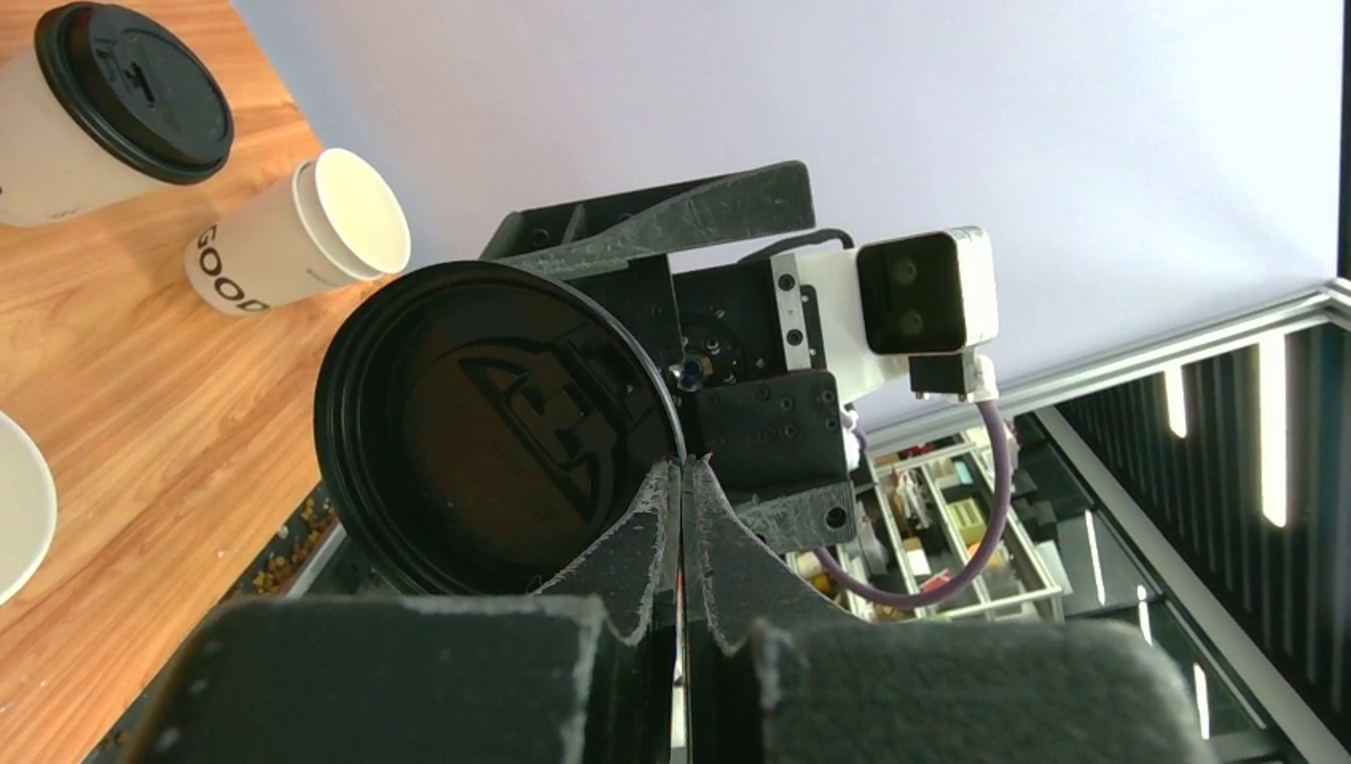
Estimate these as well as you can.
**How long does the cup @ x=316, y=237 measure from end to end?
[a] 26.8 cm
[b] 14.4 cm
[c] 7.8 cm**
b

